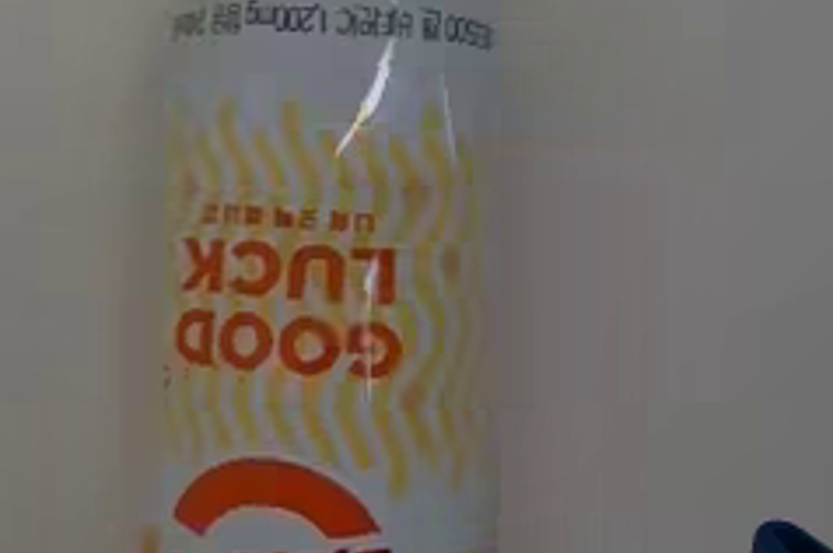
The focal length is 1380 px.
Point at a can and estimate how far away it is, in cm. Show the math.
Position in the image: (309, 407)
Edge pixels: (157, 404), (486, 418)
Apparent size = √((486 − 157)² + (418 − 404)²) = 329 px
True size ≈ 4.9 cm
Depth = focal length × true size ÷ apparent size = 1380 × 4.9 ÷ 329 = 20.6 cm
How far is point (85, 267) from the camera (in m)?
0.248
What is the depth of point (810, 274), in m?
0.229
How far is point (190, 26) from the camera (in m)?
0.206
